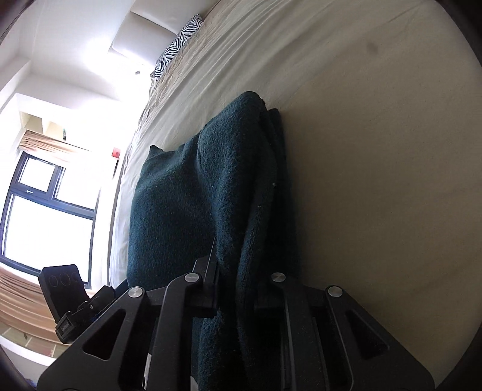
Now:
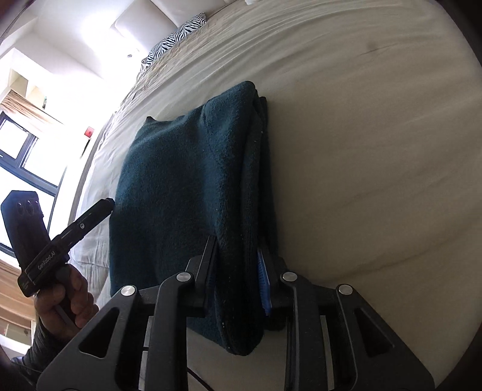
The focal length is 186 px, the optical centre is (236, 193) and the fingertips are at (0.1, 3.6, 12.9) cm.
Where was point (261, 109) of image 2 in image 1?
[271, 126]
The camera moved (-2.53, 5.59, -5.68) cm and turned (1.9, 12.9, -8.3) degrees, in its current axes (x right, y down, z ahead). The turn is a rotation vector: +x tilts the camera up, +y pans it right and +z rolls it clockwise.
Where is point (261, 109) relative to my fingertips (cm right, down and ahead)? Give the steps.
Same point in image 1: (271, 126)
Lens distortion: too large to triangulate
Depth: about 18.6 cm
Right of the camera: about 2.7 cm
Down from the camera: about -9.2 cm
Offset = (right, down, depth) - fingertips = (2.7, -9.2, 18.6) - (0.1, 3.6, 12.9) = (2.6, -12.8, 5.7) cm
Is that point where the fingertips would close? no
